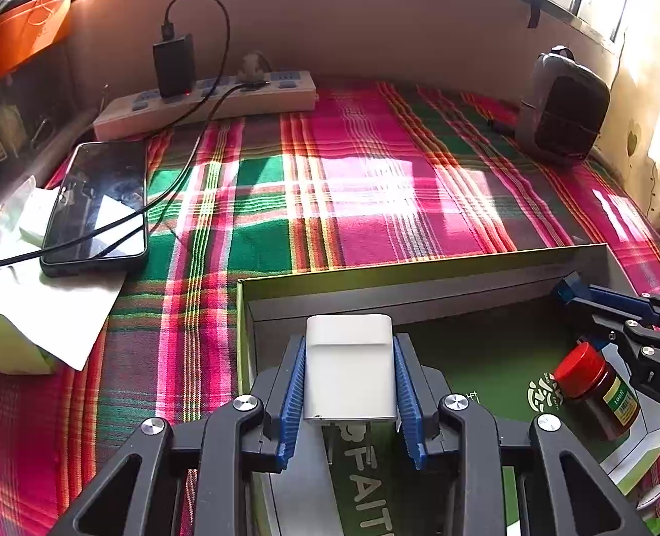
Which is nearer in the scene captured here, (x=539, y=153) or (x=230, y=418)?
(x=230, y=418)

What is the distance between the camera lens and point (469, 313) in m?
0.16

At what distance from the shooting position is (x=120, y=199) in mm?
182

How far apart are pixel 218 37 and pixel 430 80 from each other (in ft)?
1.04

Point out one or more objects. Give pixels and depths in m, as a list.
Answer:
- white charger (349,365): 0.106 m
- phone (99,208): 0.169 m
- red-capped bottle (596,395): 0.107 m
- box (449,269): 0.145 m
- power strip (206,107): 0.272 m
- plaid cloth (373,183): 0.228 m

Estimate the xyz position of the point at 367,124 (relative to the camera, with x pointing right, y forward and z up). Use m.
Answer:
(0.037, 0.293, 0.146)

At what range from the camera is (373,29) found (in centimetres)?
33.5

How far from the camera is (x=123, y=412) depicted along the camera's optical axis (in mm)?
116

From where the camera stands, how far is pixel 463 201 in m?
0.23

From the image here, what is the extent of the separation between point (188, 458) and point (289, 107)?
1.037 ft

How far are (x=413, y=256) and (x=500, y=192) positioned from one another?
0.13 metres

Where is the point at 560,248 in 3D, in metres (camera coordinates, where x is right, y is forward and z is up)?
(0.139, 0.152, 0.011)

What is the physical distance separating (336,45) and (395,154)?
0.23 m

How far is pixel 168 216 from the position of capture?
0.19 m

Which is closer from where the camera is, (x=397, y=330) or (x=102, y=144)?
(x=397, y=330)

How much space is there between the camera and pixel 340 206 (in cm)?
20.8

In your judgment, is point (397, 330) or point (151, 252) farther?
point (151, 252)

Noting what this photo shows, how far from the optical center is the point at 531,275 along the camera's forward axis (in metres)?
0.16
